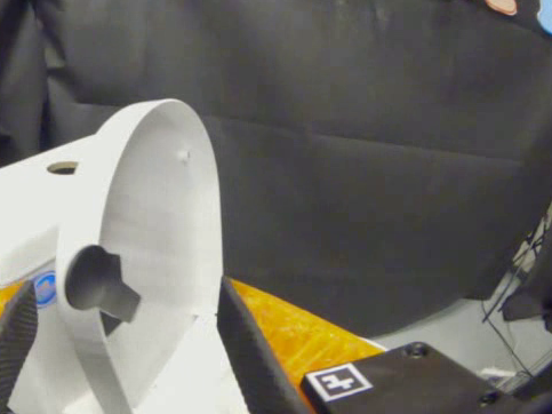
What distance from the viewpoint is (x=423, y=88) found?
0.72 metres

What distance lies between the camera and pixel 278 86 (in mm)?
672

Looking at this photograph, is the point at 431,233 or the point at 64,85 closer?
the point at 64,85

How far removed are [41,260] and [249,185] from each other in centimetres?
53.9

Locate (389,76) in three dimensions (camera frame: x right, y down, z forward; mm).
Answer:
(247, -278, 696)

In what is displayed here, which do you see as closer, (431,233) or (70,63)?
(70,63)

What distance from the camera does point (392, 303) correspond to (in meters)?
1.00

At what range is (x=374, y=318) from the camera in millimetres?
1019

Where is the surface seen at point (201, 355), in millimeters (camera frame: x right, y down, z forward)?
(-91, 261, 527)

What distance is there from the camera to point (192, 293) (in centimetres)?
58.1

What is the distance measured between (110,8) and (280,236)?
2.071 ft

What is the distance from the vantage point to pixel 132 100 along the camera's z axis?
2.063 ft

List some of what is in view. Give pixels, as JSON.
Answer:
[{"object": "seat ring", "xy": [82, 336]}]

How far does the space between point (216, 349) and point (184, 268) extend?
0.16 meters

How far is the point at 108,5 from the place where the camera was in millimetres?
537

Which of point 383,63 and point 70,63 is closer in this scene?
point 70,63

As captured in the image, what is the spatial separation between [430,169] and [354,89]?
28.1 cm

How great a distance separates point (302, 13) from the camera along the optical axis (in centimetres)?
61.7
